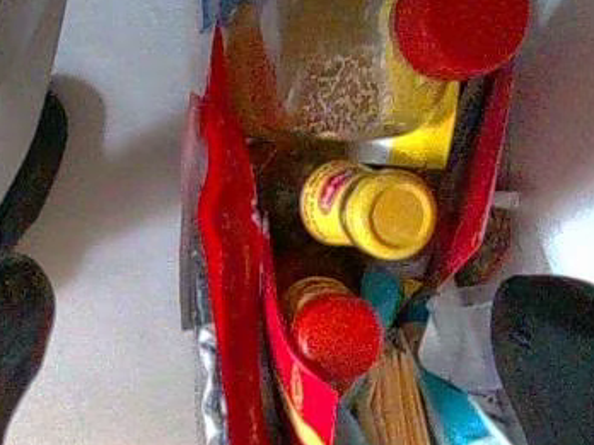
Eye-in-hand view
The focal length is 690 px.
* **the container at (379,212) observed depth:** 23 centimetres
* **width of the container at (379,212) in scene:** 3 centimetres
